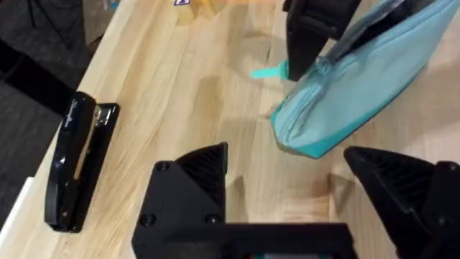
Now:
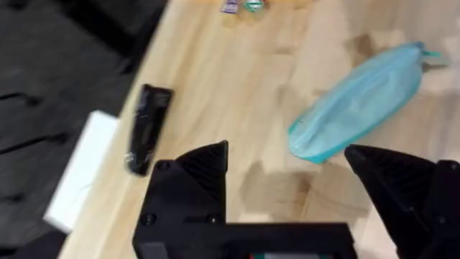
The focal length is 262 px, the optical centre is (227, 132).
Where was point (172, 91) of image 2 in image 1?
[117, 106]
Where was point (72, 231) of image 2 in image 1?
out of view
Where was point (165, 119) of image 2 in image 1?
[109, 142]
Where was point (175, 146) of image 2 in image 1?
[124, 174]
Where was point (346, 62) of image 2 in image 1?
hidden
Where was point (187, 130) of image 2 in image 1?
[140, 150]
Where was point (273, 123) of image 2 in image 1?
[258, 116]
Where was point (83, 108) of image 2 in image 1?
hidden
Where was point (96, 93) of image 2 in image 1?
hidden
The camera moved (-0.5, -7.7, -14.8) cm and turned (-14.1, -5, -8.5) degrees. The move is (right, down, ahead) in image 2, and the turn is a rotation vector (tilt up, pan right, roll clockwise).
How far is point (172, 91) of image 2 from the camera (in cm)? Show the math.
Same point in image 1: (117, 106)
Lens distortion: small
With the camera's turn undone = (117, 106) rotated by (14.1, 5, 8.5) degrees = (147, 25)
Disparity in y = 25 - 91 = -66 px
Pixels from centre = 25 - 132 = -107 px
Depth = (focal length * move down - pixels from centre * move ahead) / disparity = (262 * (-7.7) - (-107) * (-14.8)) / (-66) = (-2017.4 - 1583.6) / (-66) = -3601 / (-66) = 54.6 cm
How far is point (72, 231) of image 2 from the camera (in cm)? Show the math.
Same point in image 1: out of view, so can't triangulate
Depth by eye: about 54.4 cm
